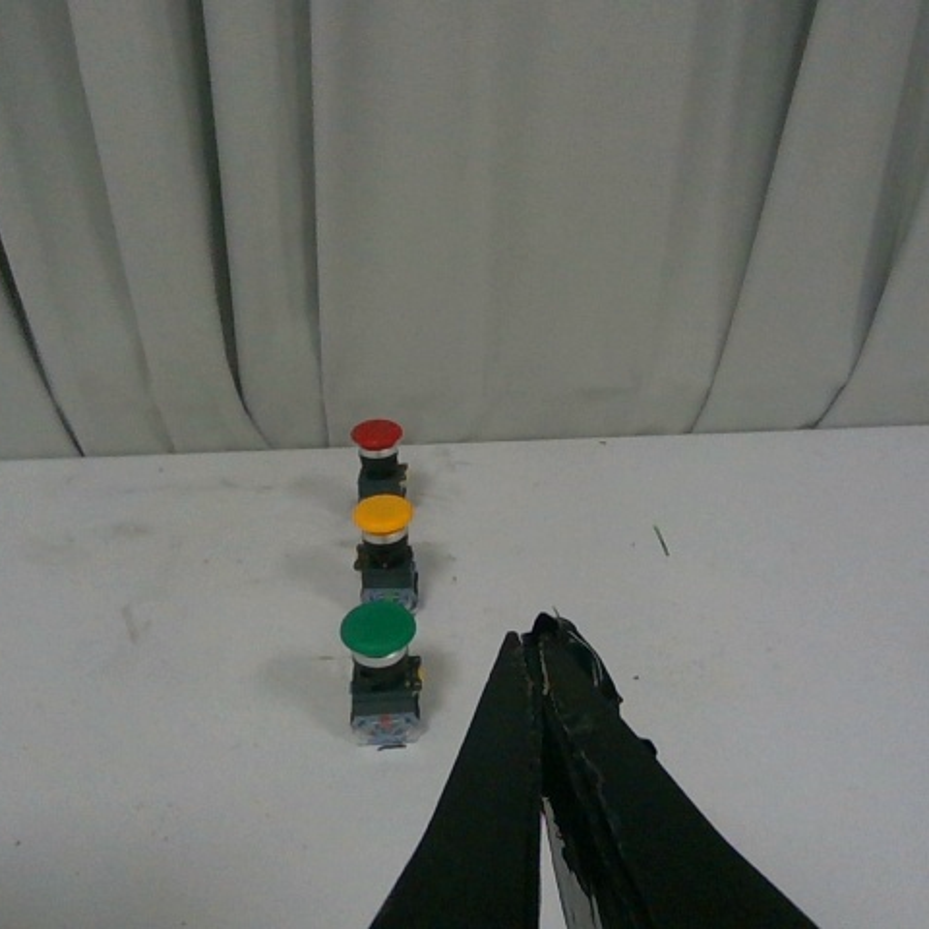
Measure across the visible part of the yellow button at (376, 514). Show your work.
Actual size ≈ 3.6 cm
Edge pixels: (353, 514), (411, 514)
Apparent size = 411 - 353 = 58 px
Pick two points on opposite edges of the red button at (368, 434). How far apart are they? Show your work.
Actual size ≈ 3.7 cm
Edge pixels: (351, 434), (401, 434)
Apparent size = 401 - 351 = 50 px
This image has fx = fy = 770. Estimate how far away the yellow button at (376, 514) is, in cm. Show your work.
Depth = focal length * actual size / apparent size = 770 * 3.6 / 58 = 47.8 cm
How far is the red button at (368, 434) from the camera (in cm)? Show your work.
Depth = focal length * actual size / apparent size = 770 * 3.7 / 50 = 57.0 cm
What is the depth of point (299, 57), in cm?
50.9
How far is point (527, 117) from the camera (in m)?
0.532
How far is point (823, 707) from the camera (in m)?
0.430
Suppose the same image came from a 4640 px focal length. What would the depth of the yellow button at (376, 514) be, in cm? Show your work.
Depth = focal length * actual size / apparent size = 4640 * 3.6 / 58 = 288.0 cm
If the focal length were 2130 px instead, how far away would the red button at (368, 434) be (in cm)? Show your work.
Depth = focal length * actual size / apparent size = 2130 * 3.7 / 50 = 157.6 cm
